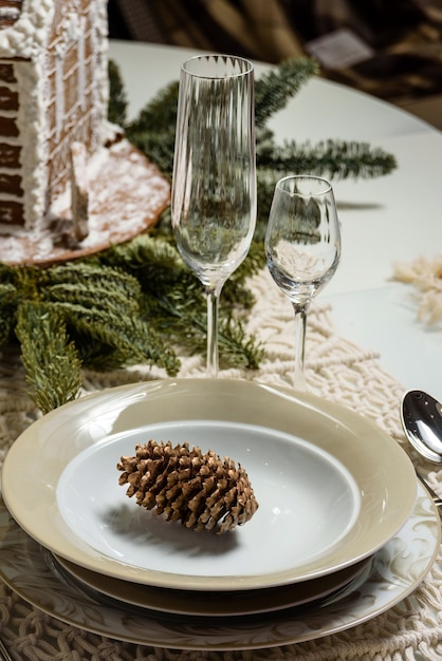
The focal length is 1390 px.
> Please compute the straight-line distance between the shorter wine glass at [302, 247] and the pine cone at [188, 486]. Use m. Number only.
0.186
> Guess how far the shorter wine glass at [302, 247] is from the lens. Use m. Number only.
0.834
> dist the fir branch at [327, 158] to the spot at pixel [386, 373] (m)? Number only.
0.344
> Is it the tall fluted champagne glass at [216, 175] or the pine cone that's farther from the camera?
tall fluted champagne glass
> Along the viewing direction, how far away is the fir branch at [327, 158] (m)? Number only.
1.235
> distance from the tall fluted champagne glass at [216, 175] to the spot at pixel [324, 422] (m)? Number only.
0.162
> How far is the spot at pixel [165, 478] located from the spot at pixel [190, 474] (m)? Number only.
0.016
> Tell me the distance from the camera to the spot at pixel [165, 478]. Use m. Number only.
0.730
